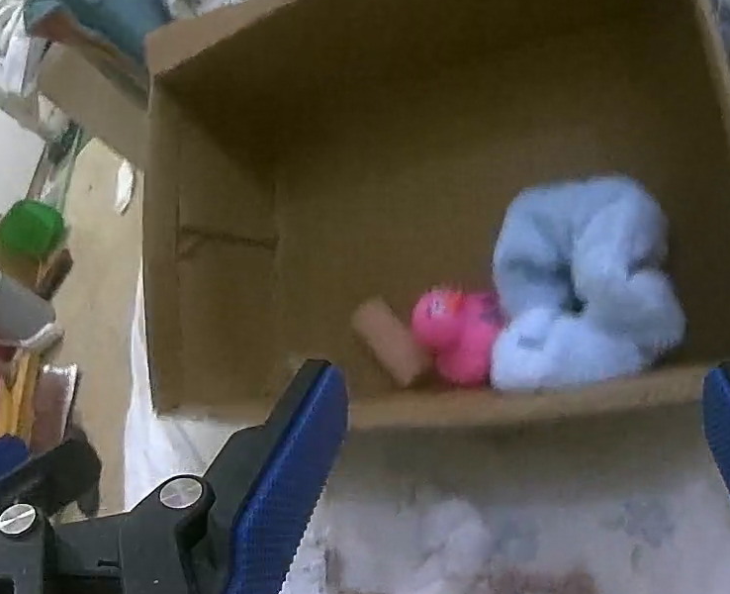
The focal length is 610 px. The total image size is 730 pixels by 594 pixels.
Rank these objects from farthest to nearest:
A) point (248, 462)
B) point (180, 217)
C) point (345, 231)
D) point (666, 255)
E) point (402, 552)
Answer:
point (345, 231) → point (180, 217) → point (402, 552) → point (666, 255) → point (248, 462)

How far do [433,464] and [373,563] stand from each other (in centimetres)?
6.2

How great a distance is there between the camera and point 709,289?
23.3cm

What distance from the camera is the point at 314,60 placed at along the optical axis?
30.8cm

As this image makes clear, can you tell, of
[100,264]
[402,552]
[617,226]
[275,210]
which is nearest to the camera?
[617,226]

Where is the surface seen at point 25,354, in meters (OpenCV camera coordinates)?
(-0.953, 0.185, 1.495)

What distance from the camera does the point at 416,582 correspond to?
0.258 m

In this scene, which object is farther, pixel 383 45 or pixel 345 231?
pixel 345 231

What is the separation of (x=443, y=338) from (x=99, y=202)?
196.9 cm

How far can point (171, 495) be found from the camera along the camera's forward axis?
86 millimetres

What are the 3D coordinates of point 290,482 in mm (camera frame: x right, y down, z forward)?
(-13, 30, 95)

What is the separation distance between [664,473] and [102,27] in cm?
66.8

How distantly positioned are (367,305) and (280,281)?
3.07 inches

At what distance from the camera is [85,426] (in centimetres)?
145.2

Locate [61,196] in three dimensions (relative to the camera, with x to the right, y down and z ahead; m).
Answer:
(-1.279, -0.354, 2.280)

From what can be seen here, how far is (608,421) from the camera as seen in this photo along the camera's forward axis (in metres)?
0.251

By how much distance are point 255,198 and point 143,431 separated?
21.0cm

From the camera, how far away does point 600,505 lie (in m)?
0.238

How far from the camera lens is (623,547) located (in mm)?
224

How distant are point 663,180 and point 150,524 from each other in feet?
0.827

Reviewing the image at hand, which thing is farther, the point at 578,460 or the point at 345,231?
the point at 345,231

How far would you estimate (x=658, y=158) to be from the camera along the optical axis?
250 millimetres

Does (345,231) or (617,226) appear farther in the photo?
(345,231)
